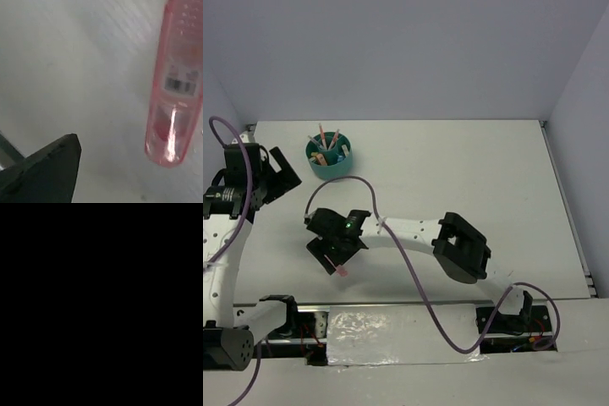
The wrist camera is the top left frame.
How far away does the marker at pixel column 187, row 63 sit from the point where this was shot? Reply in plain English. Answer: Looking through the camera, the marker at pixel column 187, row 63 is about 15.1 centimetres away.
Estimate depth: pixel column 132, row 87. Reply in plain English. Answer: Pixel column 132, row 87 sits 17.7 centimetres from the camera.
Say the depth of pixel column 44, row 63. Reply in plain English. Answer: The camera's distance to pixel column 44, row 63 comes out to 19.0 centimetres.
